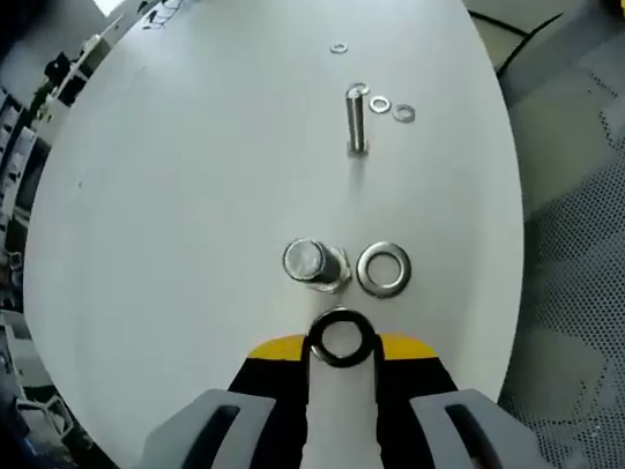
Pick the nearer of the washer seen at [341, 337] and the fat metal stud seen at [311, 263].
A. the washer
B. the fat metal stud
B
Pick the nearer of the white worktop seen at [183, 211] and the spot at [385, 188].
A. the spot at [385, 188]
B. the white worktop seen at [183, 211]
A
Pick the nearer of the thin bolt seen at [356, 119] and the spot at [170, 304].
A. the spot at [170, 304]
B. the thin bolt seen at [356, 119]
B
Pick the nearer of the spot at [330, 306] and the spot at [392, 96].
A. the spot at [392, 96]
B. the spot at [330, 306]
B
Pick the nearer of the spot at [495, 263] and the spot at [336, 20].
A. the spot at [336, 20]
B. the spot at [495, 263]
B
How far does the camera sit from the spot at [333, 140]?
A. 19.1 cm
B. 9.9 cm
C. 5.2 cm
A
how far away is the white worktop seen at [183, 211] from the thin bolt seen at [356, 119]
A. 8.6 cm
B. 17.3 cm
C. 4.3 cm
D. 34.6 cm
B
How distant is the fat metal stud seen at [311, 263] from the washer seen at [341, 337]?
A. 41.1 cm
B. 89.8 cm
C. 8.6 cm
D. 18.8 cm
C
